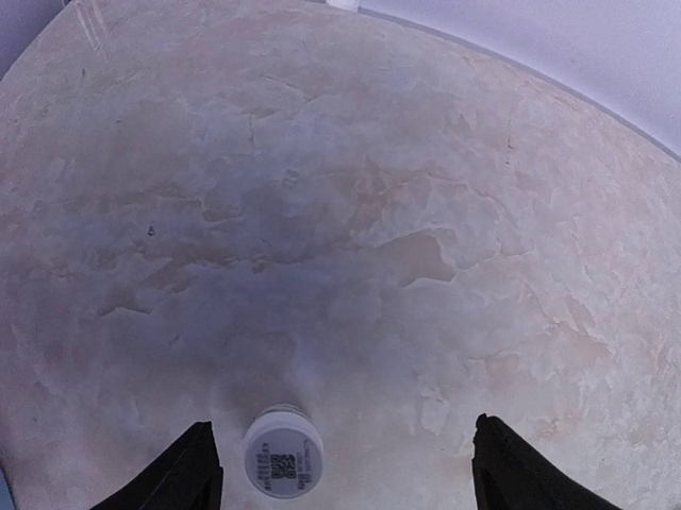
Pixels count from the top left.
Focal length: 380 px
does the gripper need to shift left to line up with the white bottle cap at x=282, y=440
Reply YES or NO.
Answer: YES
